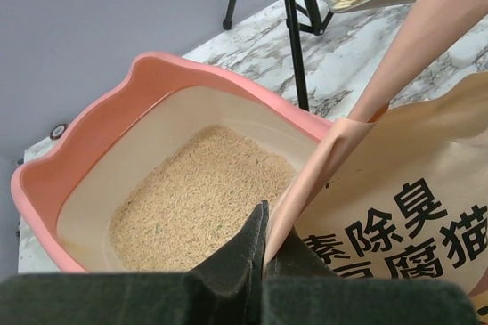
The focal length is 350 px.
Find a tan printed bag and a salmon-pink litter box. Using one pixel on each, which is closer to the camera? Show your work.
Tan printed bag: at (430, 200), depth: about 15.7 cm
Salmon-pink litter box: at (68, 191), depth: about 42.7 cm
Compare the depths: 15.7 < 42.7
Answer: tan printed bag
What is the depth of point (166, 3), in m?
0.635
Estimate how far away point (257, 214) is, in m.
0.131
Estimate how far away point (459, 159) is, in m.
0.152
